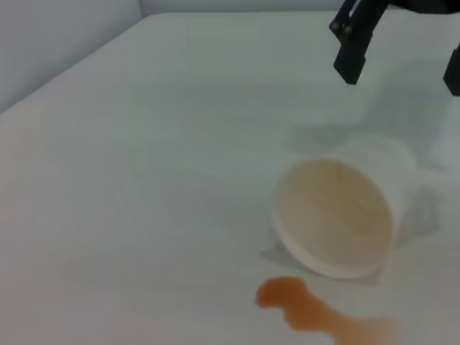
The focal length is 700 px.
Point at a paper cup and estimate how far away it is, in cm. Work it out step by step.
Position in the image: (340, 204)
Endpoints: (282, 177), (399, 224)
Span in the image = sqrt((399 - 282)^2 + (224 - 177)^2) = 126 px
Physical span ≈ 7.5 cm
Depth = focal length * physical span / span in the image = 700 * 7.5 / 126 = 41.7 cm
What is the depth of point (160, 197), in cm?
49.2
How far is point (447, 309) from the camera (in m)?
0.365
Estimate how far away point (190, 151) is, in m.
0.556
